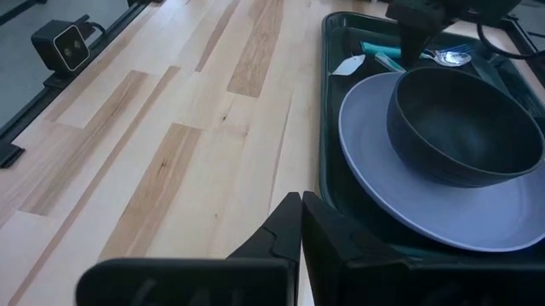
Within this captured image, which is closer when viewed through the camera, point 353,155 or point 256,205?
point 256,205

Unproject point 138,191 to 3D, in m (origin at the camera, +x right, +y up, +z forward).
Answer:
(-0.132, -0.036, 0.270)

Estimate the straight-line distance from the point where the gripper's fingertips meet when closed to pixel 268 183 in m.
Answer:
0.188

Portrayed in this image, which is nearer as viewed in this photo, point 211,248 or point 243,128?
point 211,248

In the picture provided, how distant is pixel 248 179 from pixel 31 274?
0.636 feet

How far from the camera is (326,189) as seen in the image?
0.912 feet

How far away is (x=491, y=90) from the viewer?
1.024 feet

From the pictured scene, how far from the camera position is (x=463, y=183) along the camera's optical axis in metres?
0.257

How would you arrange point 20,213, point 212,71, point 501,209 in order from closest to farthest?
1. point 20,213
2. point 501,209
3. point 212,71

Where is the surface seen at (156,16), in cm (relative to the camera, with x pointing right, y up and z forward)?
(-19.4, 23.1, 45.6)

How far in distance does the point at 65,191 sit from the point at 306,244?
267 millimetres

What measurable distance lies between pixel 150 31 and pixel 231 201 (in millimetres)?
323

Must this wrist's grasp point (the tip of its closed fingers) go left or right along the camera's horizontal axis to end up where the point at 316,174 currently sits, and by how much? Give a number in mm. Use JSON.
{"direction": "right", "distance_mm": 38}

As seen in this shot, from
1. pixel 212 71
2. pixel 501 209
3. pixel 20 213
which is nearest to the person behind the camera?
pixel 20 213

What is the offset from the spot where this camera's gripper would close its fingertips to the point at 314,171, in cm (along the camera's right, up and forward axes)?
(3.6, 0.1, 20.4)

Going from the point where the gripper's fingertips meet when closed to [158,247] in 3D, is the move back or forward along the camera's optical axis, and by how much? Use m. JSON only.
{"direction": "forward", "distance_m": 0.132}

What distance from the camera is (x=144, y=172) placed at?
0.930 feet

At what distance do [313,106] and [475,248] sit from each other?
0.236m

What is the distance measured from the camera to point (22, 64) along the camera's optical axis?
150.3 centimetres

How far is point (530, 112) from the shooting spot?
425mm

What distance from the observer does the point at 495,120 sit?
0.310 metres

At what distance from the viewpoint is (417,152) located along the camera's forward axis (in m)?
0.263

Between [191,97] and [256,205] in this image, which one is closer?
[256,205]

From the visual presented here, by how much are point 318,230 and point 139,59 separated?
1.318 feet

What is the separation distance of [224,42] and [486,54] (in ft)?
1.586

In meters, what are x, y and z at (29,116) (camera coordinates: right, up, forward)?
(-0.269, 0.044, 0.303)

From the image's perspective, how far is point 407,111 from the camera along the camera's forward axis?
0.330 m
